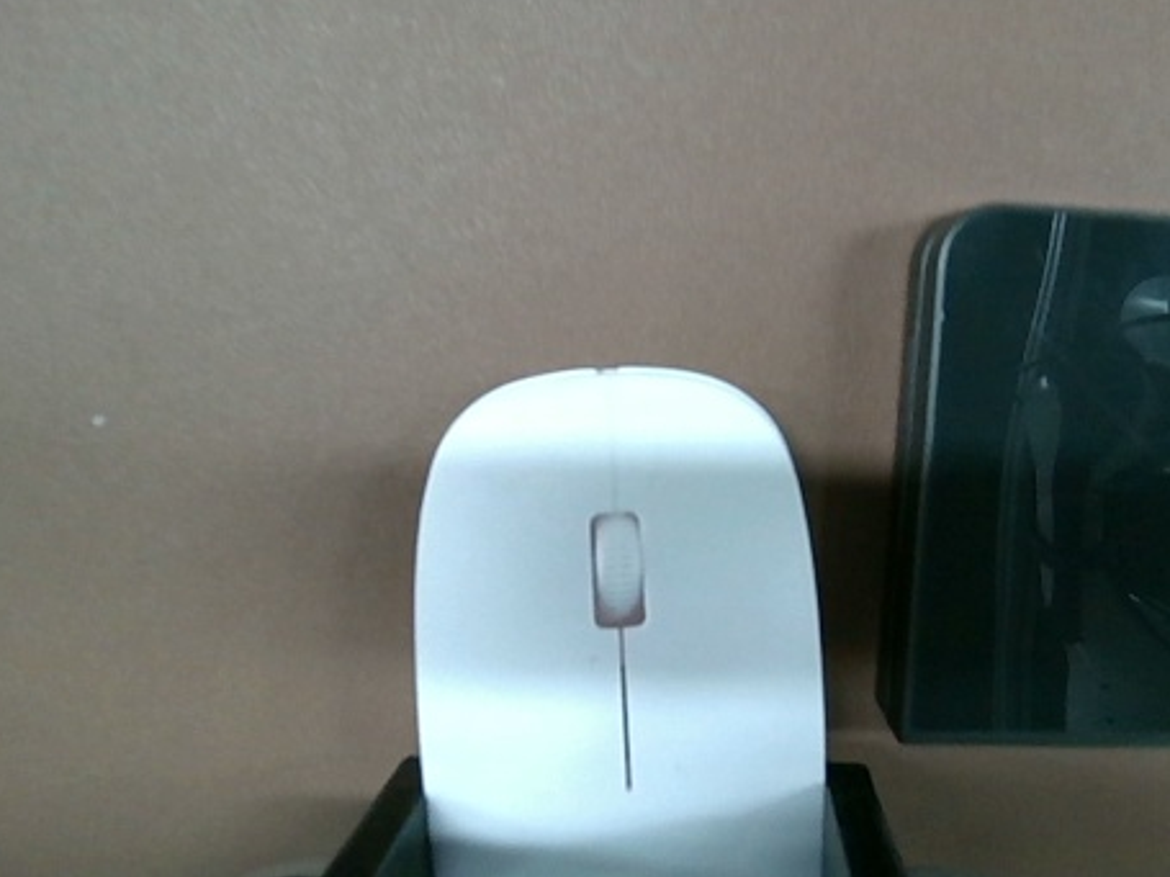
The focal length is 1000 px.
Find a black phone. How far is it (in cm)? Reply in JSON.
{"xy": [1125, 477], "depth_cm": 15.0}
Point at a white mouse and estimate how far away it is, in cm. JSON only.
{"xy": [623, 657], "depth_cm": 13.7}
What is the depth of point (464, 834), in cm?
13.5
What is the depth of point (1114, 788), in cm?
17.3
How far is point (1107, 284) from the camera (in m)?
0.147
